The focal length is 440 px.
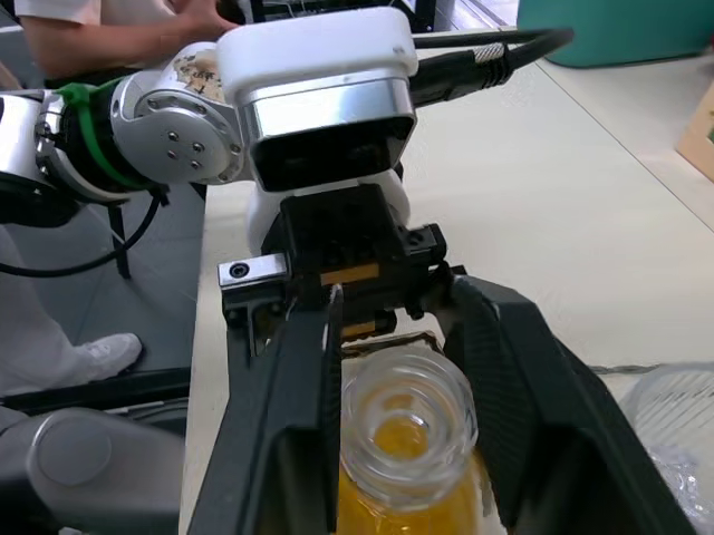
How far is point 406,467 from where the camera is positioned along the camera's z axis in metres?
0.098

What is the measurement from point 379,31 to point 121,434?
15.93 inches

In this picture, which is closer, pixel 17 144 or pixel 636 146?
pixel 17 144

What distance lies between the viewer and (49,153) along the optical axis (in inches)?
8.82

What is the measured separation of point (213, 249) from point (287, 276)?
21.2 centimetres

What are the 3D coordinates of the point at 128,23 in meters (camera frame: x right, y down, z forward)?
(-0.436, -0.458, 0.826)

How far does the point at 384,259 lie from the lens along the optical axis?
13.0 cm

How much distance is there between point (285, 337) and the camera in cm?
7.2

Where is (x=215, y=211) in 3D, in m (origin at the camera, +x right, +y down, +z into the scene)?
(-0.113, -0.042, 0.350)

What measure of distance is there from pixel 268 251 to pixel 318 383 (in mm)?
93

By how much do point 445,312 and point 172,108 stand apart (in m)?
0.149

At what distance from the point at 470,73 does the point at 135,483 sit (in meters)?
0.397

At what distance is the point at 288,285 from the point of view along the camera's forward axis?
12.8 centimetres

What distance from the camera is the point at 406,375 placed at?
0.110 metres

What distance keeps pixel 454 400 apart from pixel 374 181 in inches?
2.83

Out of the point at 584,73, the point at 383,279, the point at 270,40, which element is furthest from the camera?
the point at 584,73

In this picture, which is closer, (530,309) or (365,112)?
(530,309)

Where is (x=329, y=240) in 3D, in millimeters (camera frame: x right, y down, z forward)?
(-8, -7, 131)

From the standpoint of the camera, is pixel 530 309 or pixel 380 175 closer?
pixel 530 309

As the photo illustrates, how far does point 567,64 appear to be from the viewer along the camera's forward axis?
51.7 centimetres

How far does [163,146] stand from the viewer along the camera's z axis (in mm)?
207

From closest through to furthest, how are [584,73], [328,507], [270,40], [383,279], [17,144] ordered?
[328,507]
[270,40]
[383,279]
[17,144]
[584,73]

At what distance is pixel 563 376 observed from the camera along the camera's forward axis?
0.064m
